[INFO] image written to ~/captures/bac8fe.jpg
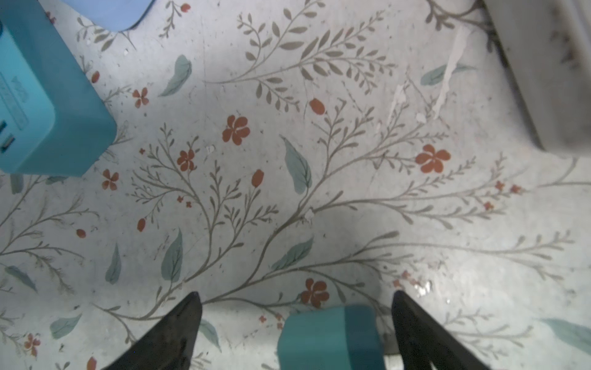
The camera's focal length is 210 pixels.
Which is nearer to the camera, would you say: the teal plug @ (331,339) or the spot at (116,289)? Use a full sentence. Of the teal plug @ (331,339) and the spot at (116,289), the one in front from the camera's view is the teal plug @ (331,339).
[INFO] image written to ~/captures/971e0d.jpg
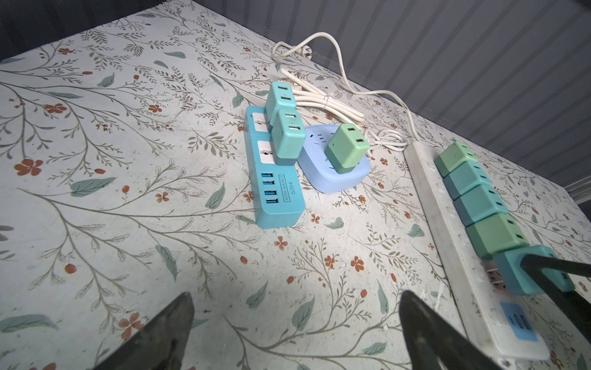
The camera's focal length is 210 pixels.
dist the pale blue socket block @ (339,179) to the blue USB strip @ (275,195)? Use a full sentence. The Euclidean distance from the pale blue socket block @ (339,179) to the blue USB strip @ (275,195) measures 0.091 m.
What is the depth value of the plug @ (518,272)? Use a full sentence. The plug @ (518,272) sits 0.226 m from the camera.
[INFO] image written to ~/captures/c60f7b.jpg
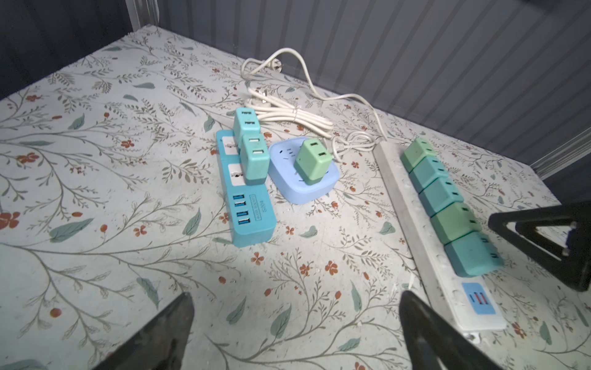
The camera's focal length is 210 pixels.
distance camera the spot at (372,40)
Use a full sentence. From the lens, the spot at (372,40) is about 0.495 m away.
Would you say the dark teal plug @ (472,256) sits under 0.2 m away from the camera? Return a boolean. False
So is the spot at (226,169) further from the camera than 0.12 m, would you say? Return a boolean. True
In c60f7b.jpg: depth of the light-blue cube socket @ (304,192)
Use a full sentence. The z-distance from the camera to the light-blue cube socket @ (304,192) is 0.283 m.
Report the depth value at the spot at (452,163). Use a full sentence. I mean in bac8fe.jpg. The distance between the lens and the spot at (452,163) is 0.100 m.
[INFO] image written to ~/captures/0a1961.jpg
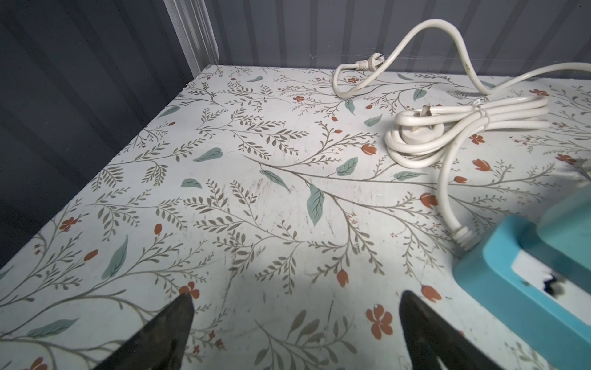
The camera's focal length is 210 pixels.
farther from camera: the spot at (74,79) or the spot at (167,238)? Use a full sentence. Depth comparison of the spot at (74,79) and the spot at (167,238): the farther is the spot at (74,79).
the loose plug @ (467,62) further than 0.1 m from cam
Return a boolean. True
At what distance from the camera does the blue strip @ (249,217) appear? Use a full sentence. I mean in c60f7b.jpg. The z-distance from the camera to the blue strip @ (249,217) is 0.236 m.
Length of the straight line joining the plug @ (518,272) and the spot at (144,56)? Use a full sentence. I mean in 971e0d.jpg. The distance from the plug @ (518,272) to the spot at (144,56) is 0.556 m.
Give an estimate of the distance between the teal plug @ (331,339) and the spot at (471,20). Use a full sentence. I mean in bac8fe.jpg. The segment joining the teal plug @ (331,339) and the spot at (471,20) has a length of 0.150 m.
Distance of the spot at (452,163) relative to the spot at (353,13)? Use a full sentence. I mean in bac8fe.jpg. The spot at (353,13) and the spot at (452,163) are 0.087 m apart.
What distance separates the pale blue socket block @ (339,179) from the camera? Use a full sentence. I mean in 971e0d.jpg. From the lens, the pale blue socket block @ (339,179) is about 0.266 m away.
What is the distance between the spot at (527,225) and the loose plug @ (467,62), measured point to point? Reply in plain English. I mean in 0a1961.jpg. Straight-line distance, the spot at (527,225) to the loose plug @ (467,62): 0.188 m.
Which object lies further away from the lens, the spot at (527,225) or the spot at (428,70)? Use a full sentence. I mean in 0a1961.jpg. Given the spot at (527,225) and the spot at (428,70), the farther one from the lens is the spot at (428,70).
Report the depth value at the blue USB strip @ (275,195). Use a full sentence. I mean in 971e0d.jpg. The depth of the blue USB strip @ (275,195) is 0.220 m.
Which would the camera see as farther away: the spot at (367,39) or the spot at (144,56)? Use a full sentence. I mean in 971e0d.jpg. Comparing how far the spot at (367,39) and the spot at (144,56) are from the camera, the farther is the spot at (367,39).
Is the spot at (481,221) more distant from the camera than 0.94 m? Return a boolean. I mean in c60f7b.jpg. False
